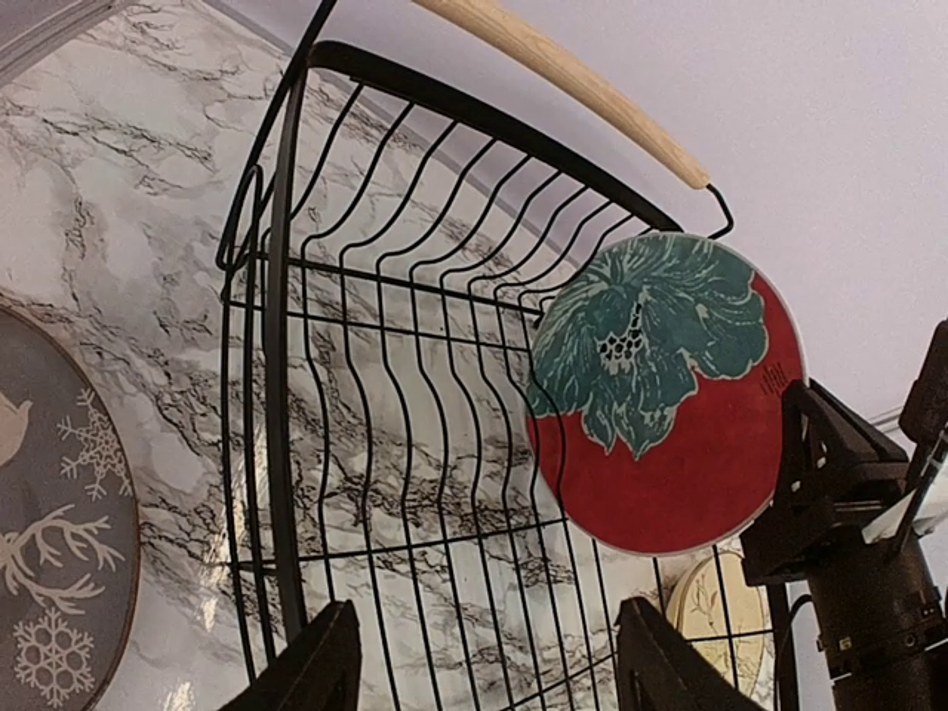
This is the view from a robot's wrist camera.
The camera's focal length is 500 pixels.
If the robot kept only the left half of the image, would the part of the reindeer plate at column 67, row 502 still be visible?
yes
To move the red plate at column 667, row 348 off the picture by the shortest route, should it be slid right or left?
right
